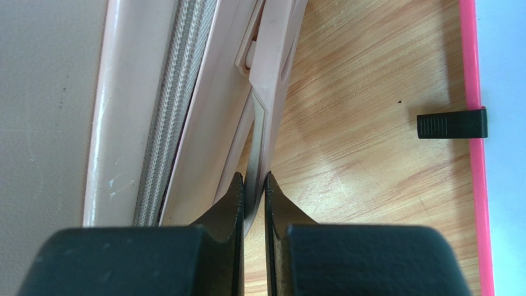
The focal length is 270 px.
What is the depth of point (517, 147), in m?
0.12
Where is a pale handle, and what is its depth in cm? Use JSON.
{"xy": [270, 74], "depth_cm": 12.3}
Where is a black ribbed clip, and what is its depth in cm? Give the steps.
Location: (452, 123)
Opposite edges: (451, 112), (453, 138)
Span in pixels = √((453 - 451)² + (138 - 112)²) = 26 px
True span ≈ 1.3 cm
Depth = focal length × true span / span in pixels = 270 × 1.3 / 26 = 13.5 cm
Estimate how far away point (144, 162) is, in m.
0.12
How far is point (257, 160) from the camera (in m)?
0.13
